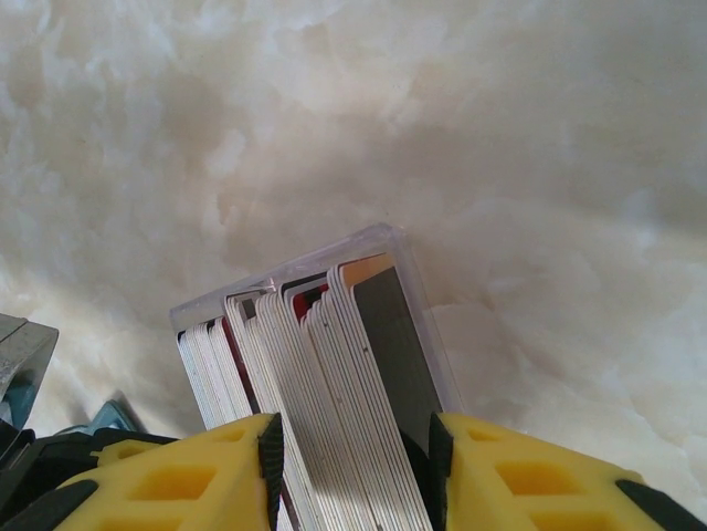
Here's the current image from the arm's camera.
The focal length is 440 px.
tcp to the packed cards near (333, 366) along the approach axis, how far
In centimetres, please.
In the gripper's forward direction, the gap from the tips to the packed cards near (333, 366) measures 1.2 centimetres.
